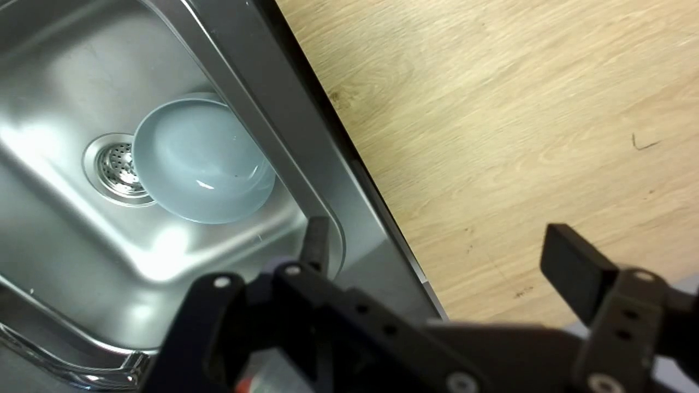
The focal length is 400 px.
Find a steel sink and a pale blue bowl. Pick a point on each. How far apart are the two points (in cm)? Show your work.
Steel sink: pixel (60, 71), depth ≈ 51.4 cm
Pale blue bowl: pixel (205, 159), depth ≈ 60.1 cm
Offset in the image plane ≈ 18.4 cm
Depth offset = 60.1 − 51.4 = 8.7 cm
Straight-line distance = √(offset in the image plane² + depth offset²) = √(18.4² + 8.7²) = 20.4 cm
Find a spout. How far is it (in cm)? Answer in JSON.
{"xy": [60, 373], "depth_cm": 42.2}
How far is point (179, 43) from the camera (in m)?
0.514
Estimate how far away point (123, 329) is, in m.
0.630
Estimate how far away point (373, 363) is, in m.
0.081
